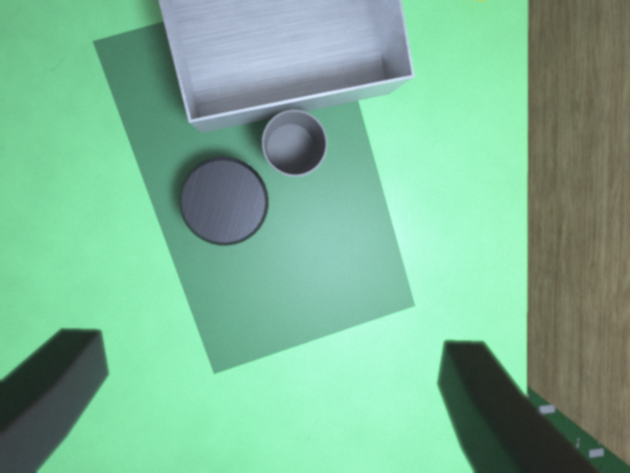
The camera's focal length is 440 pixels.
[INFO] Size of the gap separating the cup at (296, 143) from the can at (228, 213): 1.4 centimeters
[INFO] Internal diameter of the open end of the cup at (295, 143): 5.4 centimeters
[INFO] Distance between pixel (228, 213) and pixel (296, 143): 9.9 centimeters
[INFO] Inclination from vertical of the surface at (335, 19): 90 deg
